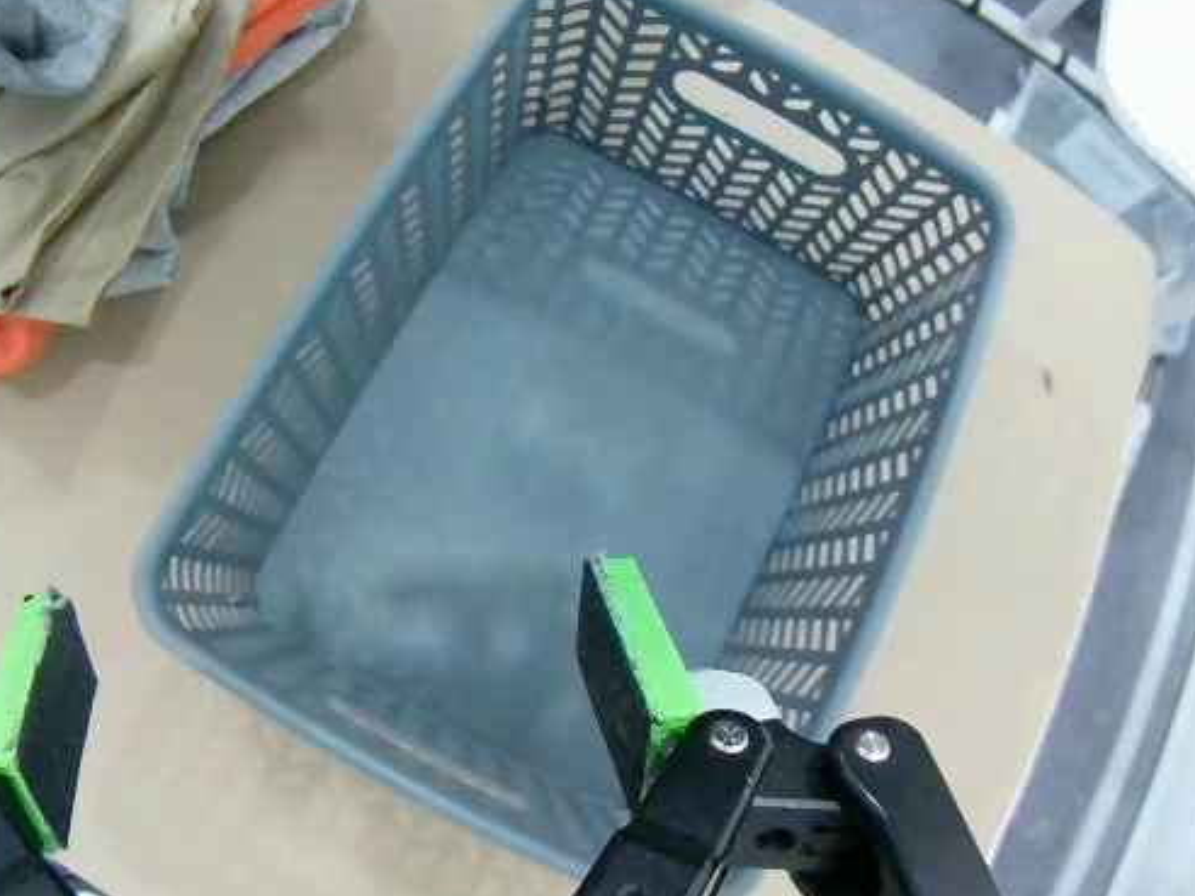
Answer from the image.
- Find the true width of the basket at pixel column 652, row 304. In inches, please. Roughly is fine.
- 9 inches
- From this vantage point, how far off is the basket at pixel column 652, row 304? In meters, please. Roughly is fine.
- 0.43 meters
